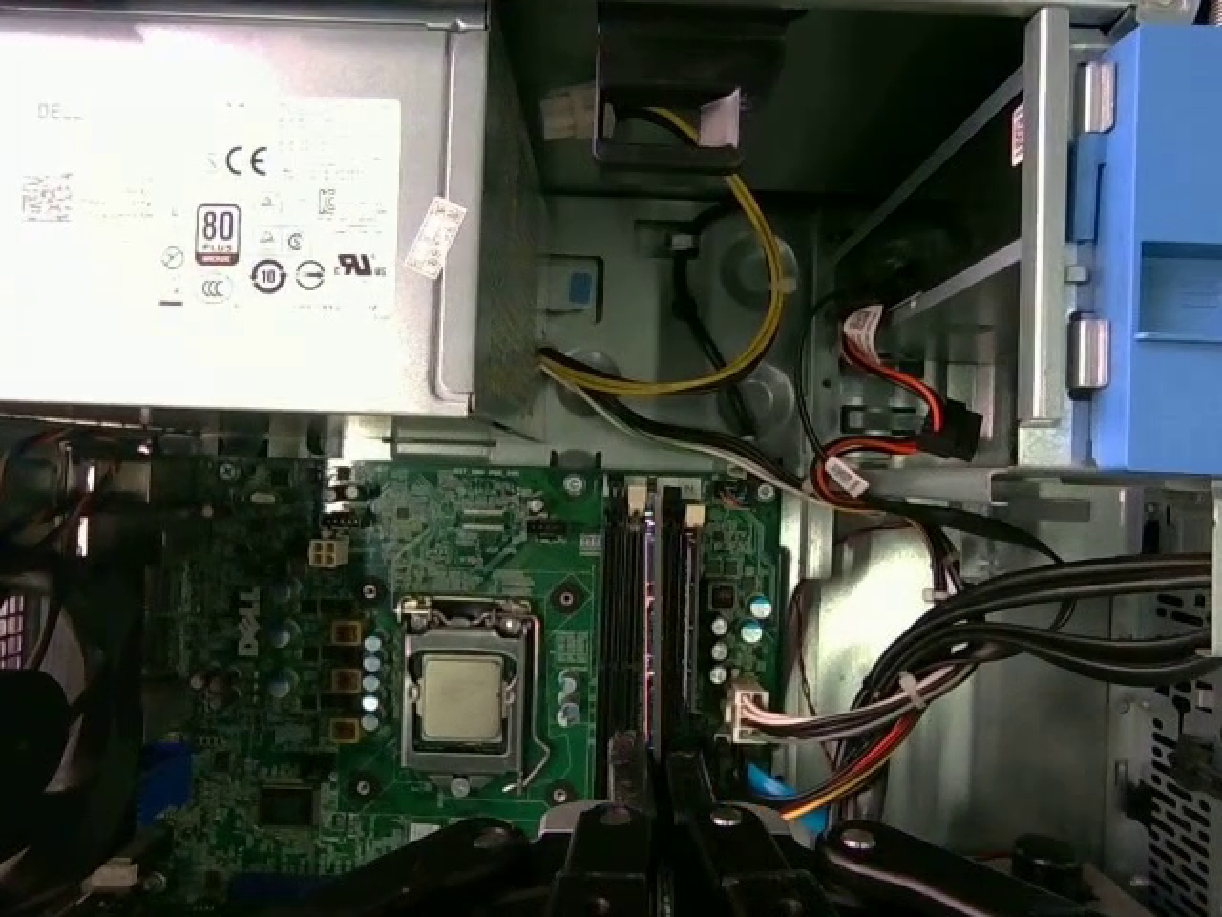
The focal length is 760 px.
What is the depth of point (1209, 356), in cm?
13.3
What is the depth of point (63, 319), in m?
0.147
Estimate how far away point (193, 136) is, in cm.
14.7
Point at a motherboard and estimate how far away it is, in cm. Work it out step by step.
Position in the image: (409, 644)
Edges: (188, 685), (726, 685)
Size in pixels = 726 - 188 = 538 px
Physical size: about 20.4 cm
Depth = focal length * physical size / size in pixels = 760 * 20.4 / 538 = 28.8 cm
